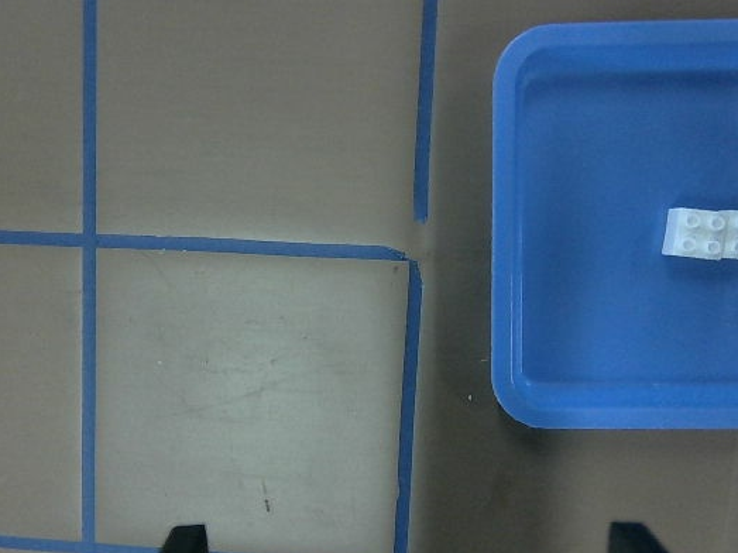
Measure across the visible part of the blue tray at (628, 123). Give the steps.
Actual size ≈ 26.4 cm
Edge pixels: (650, 23), (650, 428)
Apparent size = 428 − 23 = 405 px
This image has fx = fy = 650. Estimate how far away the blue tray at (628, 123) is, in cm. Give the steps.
Distance from the camera = focal length × actual size ÷ apparent size = 650 × 26.4 ÷ 405 = 42.4 cm
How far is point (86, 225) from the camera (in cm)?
48.3
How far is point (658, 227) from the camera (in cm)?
45.8
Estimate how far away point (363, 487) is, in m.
0.493
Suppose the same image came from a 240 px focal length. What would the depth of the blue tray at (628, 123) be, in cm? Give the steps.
Distance from the camera = focal length × actual size ÷ apparent size = 240 × 26.4 ÷ 405 = 15.6 cm
